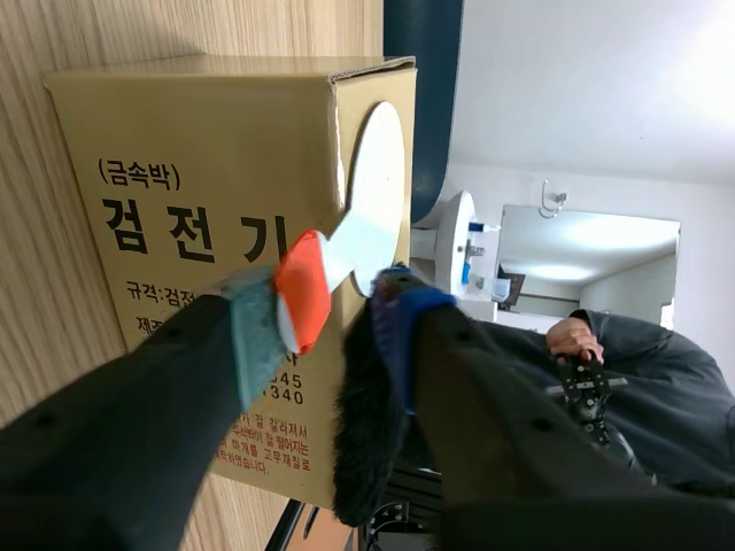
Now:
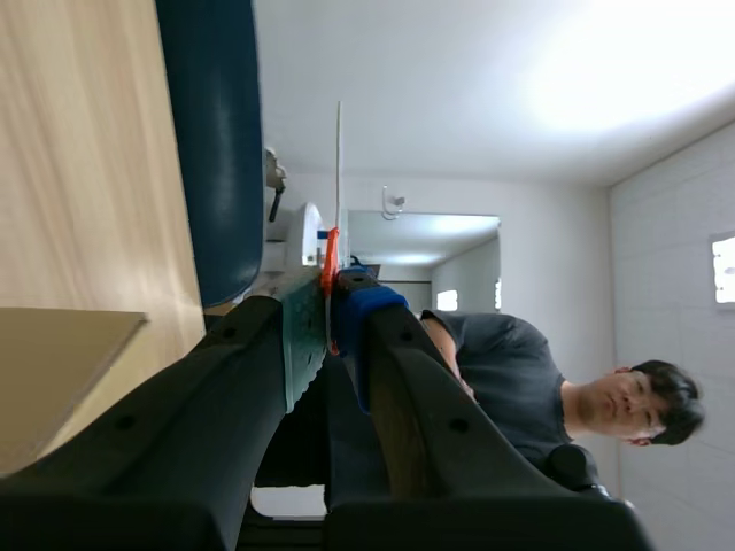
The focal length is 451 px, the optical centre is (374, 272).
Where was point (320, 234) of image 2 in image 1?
[472, 226]
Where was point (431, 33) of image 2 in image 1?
[630, 3]
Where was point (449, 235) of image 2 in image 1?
[612, 247]
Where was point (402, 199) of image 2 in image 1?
[564, 195]
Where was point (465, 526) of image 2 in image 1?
on the gripper
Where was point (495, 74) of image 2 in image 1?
[703, 50]
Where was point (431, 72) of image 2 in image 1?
[621, 51]
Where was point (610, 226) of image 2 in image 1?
out of view
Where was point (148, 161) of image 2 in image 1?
[368, 49]
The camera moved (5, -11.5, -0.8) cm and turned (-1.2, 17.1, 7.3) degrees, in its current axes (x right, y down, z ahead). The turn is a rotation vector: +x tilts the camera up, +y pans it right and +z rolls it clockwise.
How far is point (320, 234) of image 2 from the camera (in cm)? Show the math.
Match in image 1: (472, 226)
Lens distortion: small
With the camera's turn undone = (472, 226) rotated by (1.2, -17.1, -7.3) degrees = (329, 214)
Shift in y = 214 - 234 = -20 px
Pixels from centre = 214 - 272 = -58 px
Depth = (focal length × move down - pixels from centre × move ahead) / shift = (451 × (-11.5) - (-58) × (-0.8)) / (-20) = (-5186.5 - 46.4) / (-20) = -5232.9 / (-20) = 261.6 cm
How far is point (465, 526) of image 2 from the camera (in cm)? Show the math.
Match in image 1: it moves with the camera, so can't triangulate
Estimated depth ≈ 4.2 cm
